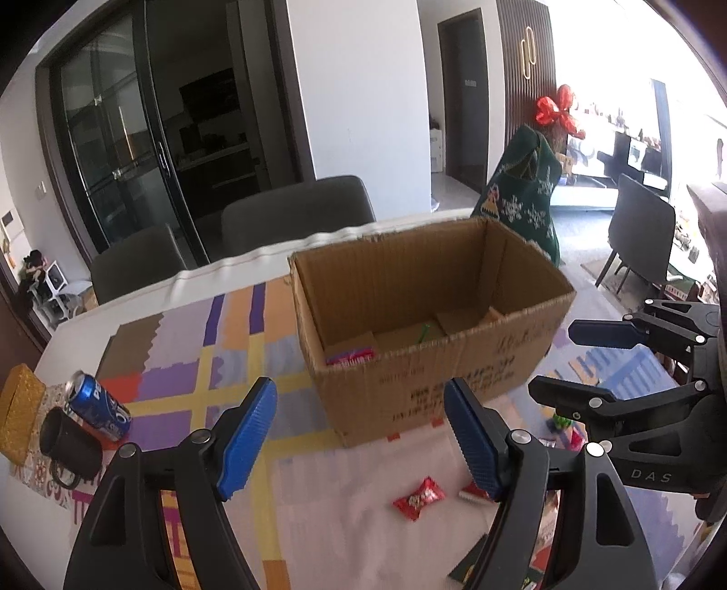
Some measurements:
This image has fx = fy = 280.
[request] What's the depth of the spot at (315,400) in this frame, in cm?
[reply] 31.4
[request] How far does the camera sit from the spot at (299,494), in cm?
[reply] 23.0
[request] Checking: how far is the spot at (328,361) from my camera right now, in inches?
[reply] 12.7
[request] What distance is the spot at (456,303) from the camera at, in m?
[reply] 0.369
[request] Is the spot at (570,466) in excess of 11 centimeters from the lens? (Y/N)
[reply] N
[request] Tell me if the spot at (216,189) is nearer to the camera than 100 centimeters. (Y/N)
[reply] N
